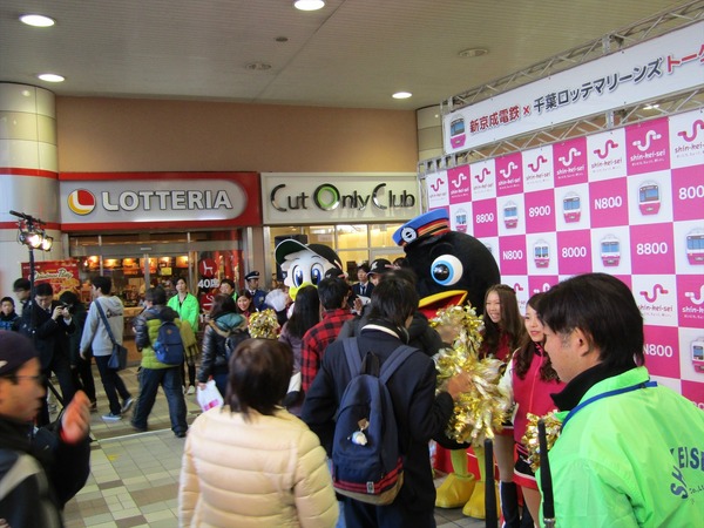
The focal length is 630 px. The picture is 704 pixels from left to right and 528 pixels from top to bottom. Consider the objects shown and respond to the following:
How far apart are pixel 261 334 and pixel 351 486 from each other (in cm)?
347

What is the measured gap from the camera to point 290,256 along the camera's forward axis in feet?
22.7

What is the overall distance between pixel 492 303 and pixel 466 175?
2.07 meters

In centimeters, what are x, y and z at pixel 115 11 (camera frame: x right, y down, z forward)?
(-282, -302, 757)

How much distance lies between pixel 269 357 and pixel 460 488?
279 cm

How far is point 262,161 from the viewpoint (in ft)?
41.8

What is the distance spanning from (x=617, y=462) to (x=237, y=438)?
4.09ft

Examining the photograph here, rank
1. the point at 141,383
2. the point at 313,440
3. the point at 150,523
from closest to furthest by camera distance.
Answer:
the point at 313,440
the point at 150,523
the point at 141,383

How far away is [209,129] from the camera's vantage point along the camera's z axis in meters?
12.4

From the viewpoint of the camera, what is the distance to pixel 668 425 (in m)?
1.33

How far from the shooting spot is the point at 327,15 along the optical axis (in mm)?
8125

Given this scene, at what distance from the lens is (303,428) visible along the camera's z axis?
2102 mm

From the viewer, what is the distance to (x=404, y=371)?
2672mm

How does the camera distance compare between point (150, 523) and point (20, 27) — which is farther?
point (20, 27)

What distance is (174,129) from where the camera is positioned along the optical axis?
12133 mm

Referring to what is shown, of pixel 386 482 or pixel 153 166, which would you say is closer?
pixel 386 482

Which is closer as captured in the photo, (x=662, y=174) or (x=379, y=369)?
(x=379, y=369)

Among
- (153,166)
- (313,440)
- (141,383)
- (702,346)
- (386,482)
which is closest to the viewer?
(313,440)

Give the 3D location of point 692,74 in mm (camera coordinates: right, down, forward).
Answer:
(2078, -1155, 3867)

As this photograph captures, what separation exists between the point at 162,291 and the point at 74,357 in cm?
171

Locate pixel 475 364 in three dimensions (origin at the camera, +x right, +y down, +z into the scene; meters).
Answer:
(0.65, 0.53, 3.36)

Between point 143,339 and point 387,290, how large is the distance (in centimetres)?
461

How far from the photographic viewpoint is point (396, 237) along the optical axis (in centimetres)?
494
